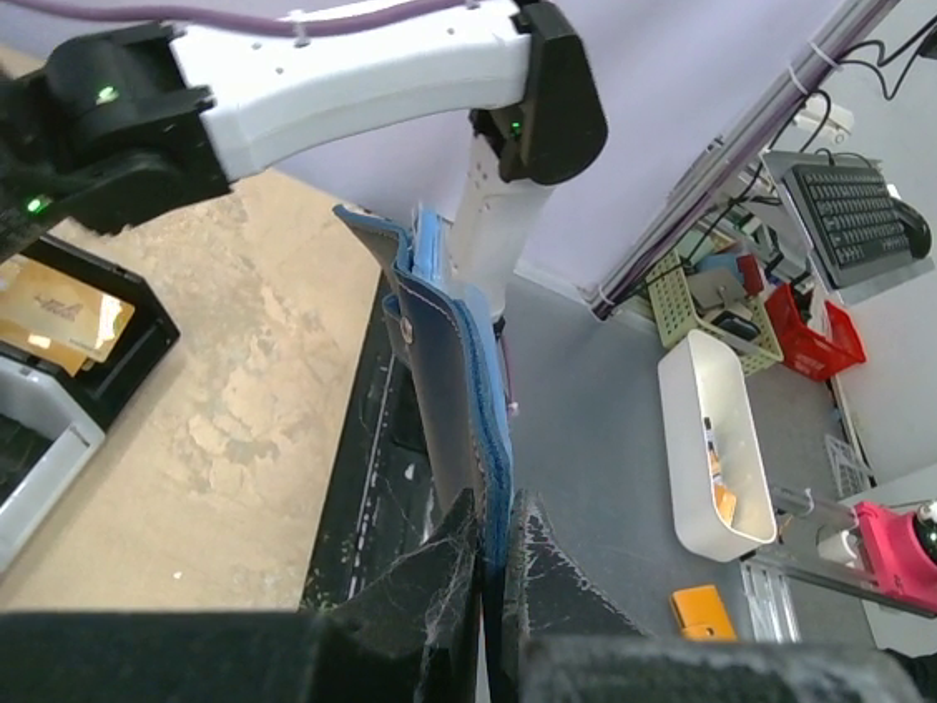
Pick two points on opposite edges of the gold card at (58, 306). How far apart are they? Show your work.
Physical size ≈ 5.3 cm
Endpoints: (45, 337), (71, 278)
Apparent size = sqrt((71 - 45)^2 + (337 - 278)^2) = 64 px
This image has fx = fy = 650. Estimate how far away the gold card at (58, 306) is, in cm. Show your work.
Depth = focal length * physical size / apparent size = 650 * 5.3 / 64 = 53.8 cm
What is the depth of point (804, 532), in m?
0.992
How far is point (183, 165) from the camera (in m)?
0.316
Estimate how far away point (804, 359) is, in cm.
312.1
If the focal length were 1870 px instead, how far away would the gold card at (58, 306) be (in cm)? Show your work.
Depth = focal length * physical size / apparent size = 1870 * 5.3 / 64 = 154.9 cm
